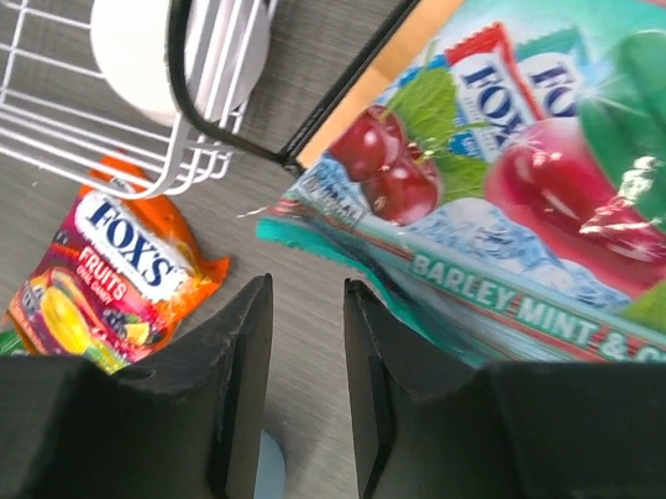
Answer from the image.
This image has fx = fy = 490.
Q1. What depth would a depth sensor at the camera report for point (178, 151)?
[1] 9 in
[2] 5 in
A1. [1] 9 in

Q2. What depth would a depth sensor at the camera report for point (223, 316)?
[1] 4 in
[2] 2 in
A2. [1] 4 in

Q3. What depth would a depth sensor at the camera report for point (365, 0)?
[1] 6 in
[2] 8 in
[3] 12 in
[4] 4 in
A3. [3] 12 in

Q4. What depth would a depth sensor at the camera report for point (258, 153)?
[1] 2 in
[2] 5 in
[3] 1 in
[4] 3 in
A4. [2] 5 in

